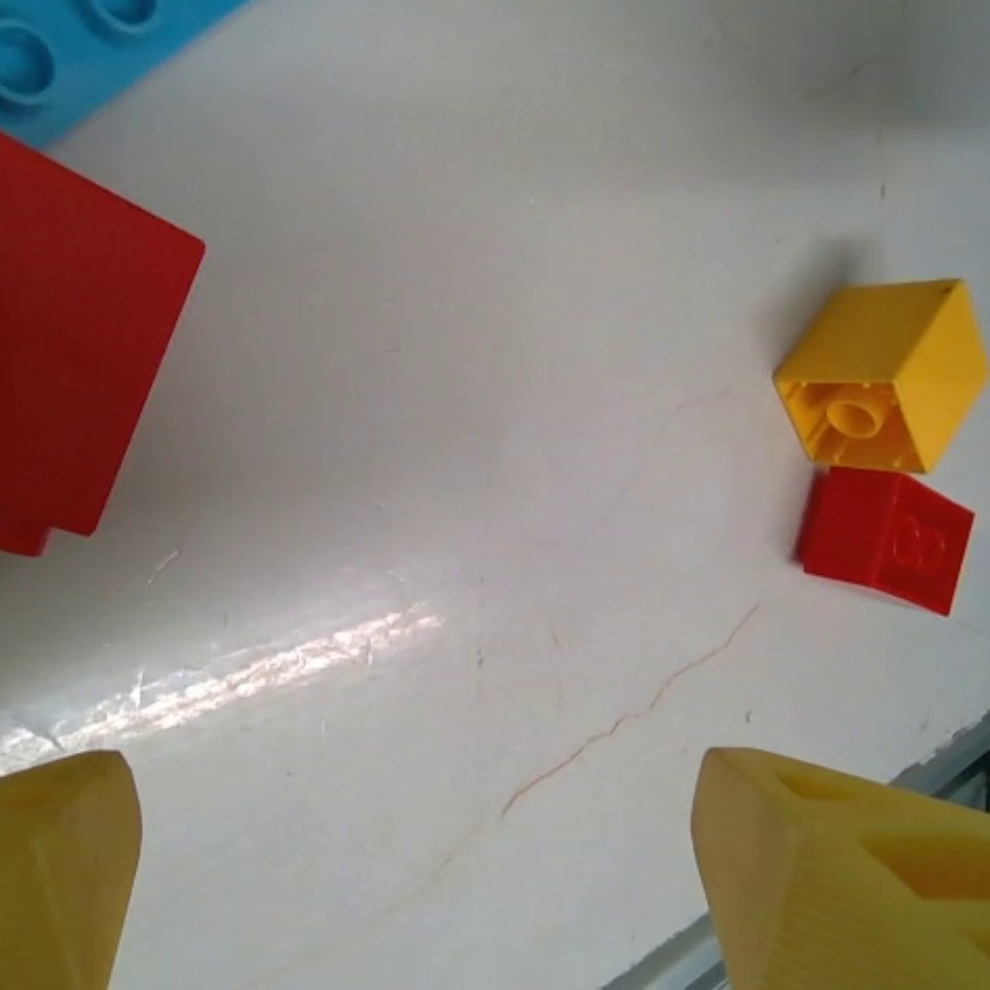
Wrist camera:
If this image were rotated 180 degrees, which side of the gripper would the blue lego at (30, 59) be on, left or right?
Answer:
right
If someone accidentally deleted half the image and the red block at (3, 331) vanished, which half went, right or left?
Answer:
left
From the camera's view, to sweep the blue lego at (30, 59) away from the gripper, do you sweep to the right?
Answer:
no
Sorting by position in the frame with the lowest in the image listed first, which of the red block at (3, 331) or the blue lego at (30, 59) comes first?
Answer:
the red block
